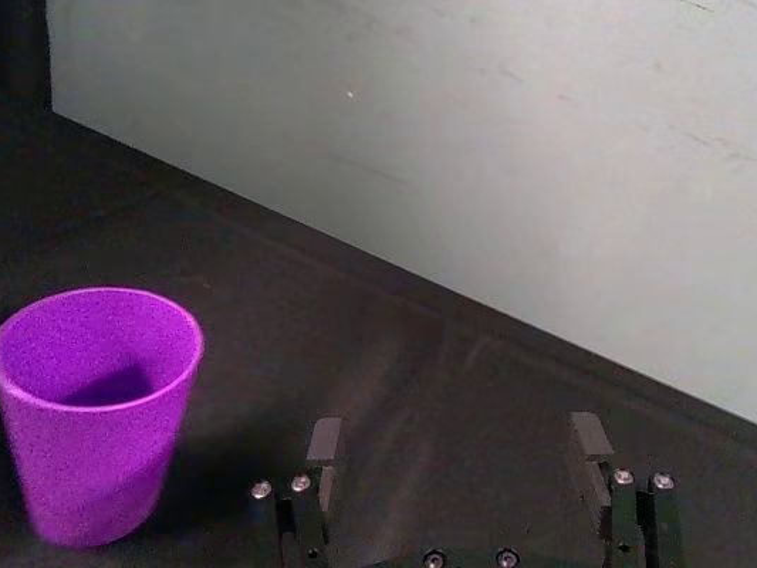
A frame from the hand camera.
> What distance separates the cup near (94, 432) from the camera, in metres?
0.171
